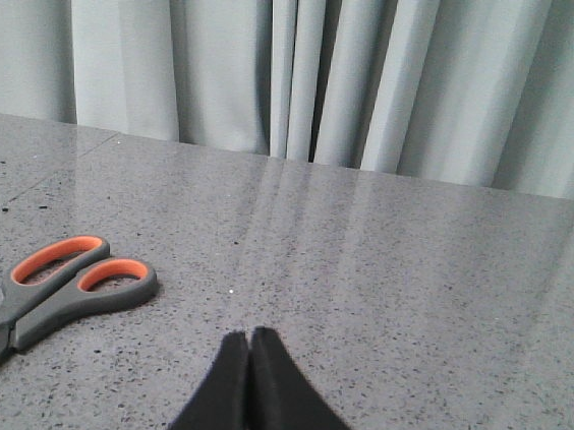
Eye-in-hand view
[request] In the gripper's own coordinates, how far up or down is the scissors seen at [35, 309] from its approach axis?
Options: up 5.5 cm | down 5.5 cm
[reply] down 5.5 cm
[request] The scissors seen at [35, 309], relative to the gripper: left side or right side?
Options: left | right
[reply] left
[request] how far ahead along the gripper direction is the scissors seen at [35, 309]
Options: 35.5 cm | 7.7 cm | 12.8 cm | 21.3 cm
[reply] 12.8 cm
